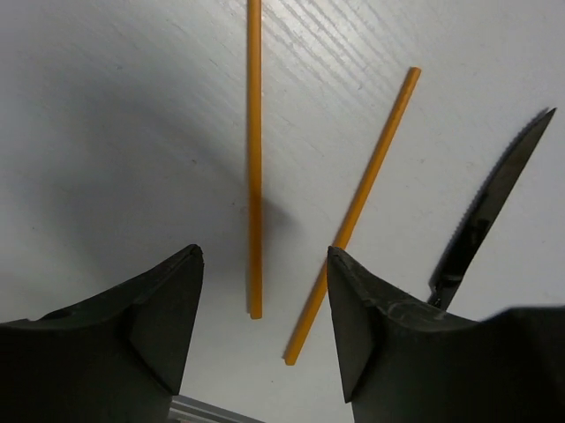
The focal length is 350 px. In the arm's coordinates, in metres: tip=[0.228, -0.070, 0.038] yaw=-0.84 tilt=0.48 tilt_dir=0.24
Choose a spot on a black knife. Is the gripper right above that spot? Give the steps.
Black knife: pixel (487, 204)
Going straight down, the gripper lands at: (251, 221)
Offset right in the picture ≈ 0.137 m
Offset up in the picture ≈ -0.003 m
Picture right, in the arm's axes = (cos(yaw), sin(yaw)) = (cos(-0.84), sin(-0.84)) = (0.667, -0.745)
Picture up, in the arm's axes = (-sin(yaw), cos(yaw)) = (0.745, 0.667)
Move = offset right × picture right + offset up × picture up = 0.137 × (0.667, -0.745) + (-0.003) × (0.745, 0.667) = (0.089, -0.104) m
Goal = tip + move = (0.228, -0.070) + (0.089, -0.104) = (0.317, -0.174) m
Distance to move = √(0.089² + (-0.104)²) = 0.137 m
Lined up (within 0.02 m)? 0.137 ≥ 0.02, so no
